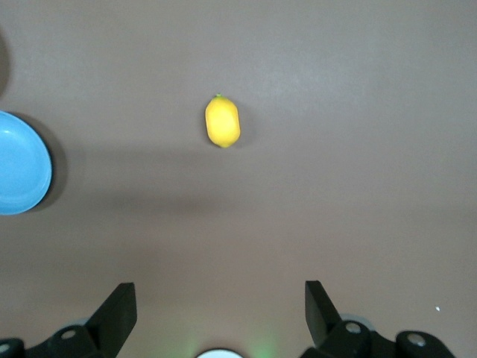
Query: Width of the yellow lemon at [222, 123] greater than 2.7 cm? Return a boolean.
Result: True
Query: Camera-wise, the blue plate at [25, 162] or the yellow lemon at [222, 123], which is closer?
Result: It's the yellow lemon.
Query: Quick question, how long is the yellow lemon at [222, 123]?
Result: I make the yellow lemon at [222, 123] about 9.0 cm.
